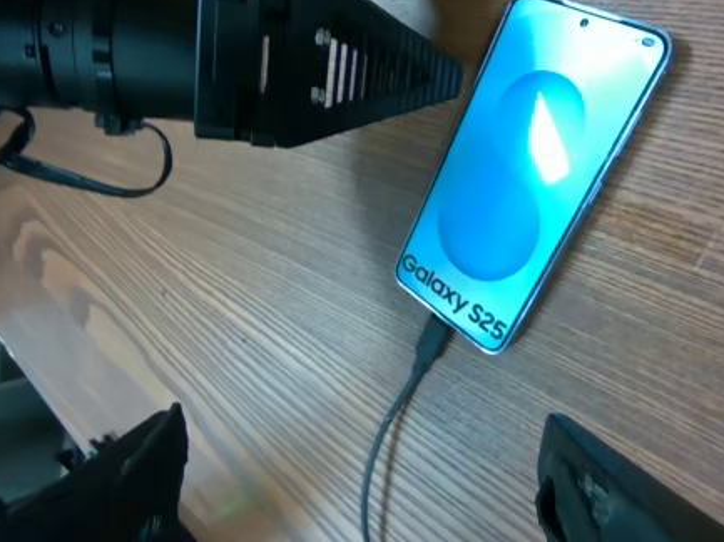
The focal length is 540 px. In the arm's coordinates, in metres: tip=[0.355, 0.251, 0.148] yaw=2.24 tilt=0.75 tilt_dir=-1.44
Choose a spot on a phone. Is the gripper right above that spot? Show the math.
Phone: pixel (577, 59)
Going straight down, the gripper lands at: (609, 306)
Gap right in the image: about -0.013 m
Gap up in the image: about 0.098 m
Image right, in the arm's axes = (cos(yaw), sin(yaw)) = (cos(2.24), sin(2.24)) = (-0.620, 0.784)
Image up, in the arm's axes = (-sin(yaw), cos(yaw)) = (-0.784, -0.620)
Move = gap right * image right + gap up * image up = -0.013 * (-0.620, 0.784) + 0.098 * (-0.784, -0.620) = (-0.069, -0.071) m
New position = tip + move = (0.355, 0.251) + (-0.069, -0.071) = (0.286, 0.180) m
Distance to move = sqrt((-0.069)^2 + (-0.071)^2) = 0.099 m
Lined up (within 0.02 m)? 0.099 >= 0.02, so no
